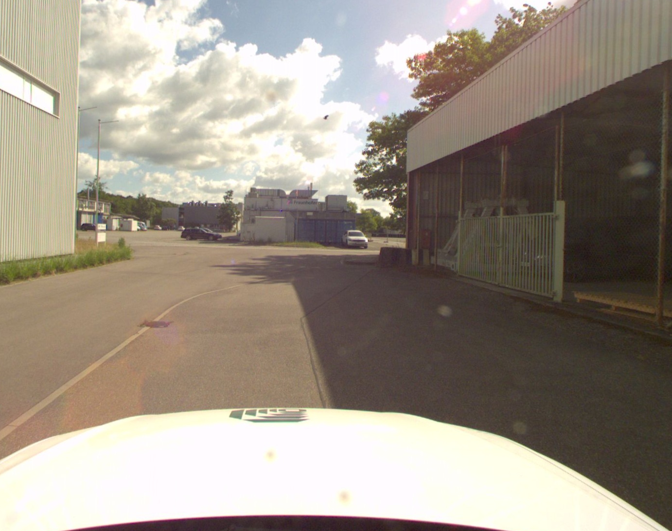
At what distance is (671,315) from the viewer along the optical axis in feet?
26.4

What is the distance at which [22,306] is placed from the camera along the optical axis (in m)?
8.09

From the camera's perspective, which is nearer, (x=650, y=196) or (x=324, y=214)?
(x=650, y=196)

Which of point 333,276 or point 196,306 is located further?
point 333,276

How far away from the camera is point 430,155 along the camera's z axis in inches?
684

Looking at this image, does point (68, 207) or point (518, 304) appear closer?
point (518, 304)

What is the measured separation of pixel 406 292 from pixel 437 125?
24.4 feet

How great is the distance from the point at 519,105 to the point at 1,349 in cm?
1112

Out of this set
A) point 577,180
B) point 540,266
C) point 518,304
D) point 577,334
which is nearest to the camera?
point 577,334

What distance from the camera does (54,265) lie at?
12448mm

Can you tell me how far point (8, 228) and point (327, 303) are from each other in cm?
1150

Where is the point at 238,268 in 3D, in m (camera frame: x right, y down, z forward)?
(-3.80, 0.11, 17.64)

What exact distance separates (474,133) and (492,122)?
1060 mm

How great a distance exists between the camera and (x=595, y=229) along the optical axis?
14.7m

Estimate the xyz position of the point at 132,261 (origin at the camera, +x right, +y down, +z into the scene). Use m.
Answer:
(-8.55, -0.16, 18.60)

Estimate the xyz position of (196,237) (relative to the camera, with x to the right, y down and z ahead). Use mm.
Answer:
(-17145, -3384, 54936)

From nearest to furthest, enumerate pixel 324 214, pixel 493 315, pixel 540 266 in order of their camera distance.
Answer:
1. pixel 493 315
2. pixel 540 266
3. pixel 324 214

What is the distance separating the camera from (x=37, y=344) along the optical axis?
5.75 metres

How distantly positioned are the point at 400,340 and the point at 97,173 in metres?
27.5

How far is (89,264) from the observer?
14822 mm

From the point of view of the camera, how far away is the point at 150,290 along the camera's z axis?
438 inches

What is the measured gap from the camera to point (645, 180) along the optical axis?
21.7m

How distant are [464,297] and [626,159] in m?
14.6
